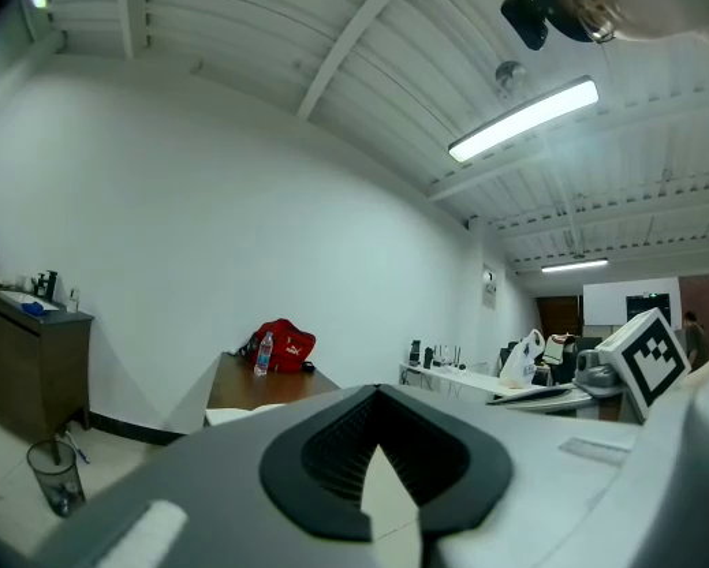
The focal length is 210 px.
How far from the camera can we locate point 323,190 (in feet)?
5.30

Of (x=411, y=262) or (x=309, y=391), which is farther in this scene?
(x=411, y=262)

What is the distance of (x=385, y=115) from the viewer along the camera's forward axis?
155.8 cm

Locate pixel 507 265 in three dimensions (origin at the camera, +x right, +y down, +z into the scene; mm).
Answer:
(3142, -401, 3623)

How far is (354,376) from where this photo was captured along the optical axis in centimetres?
162.7

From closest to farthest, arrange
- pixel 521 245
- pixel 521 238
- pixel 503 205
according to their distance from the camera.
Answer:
pixel 503 205 < pixel 521 238 < pixel 521 245

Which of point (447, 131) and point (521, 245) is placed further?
point (521, 245)

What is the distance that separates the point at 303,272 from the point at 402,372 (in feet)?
4.38

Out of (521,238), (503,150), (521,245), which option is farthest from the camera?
(521,245)

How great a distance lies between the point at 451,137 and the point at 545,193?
1.49 m

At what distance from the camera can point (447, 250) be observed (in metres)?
2.47

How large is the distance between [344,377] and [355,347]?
0.26m

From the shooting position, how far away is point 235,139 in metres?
1.26

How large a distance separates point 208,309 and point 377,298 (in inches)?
51.26

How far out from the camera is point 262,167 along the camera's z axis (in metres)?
1.37

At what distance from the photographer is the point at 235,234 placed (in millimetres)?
1260

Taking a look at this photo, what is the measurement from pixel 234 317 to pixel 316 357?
0.64 metres

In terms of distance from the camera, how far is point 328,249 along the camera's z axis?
160.4 cm

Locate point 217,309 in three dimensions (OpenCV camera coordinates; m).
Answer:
(-0.859, 0.154, 1.174)

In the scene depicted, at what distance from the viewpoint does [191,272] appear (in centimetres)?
110.6

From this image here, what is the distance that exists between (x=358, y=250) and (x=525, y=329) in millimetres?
4851

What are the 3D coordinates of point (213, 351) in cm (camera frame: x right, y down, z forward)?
(-88.7, 41.7, 113.3)

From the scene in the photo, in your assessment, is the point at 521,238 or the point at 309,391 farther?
the point at 521,238
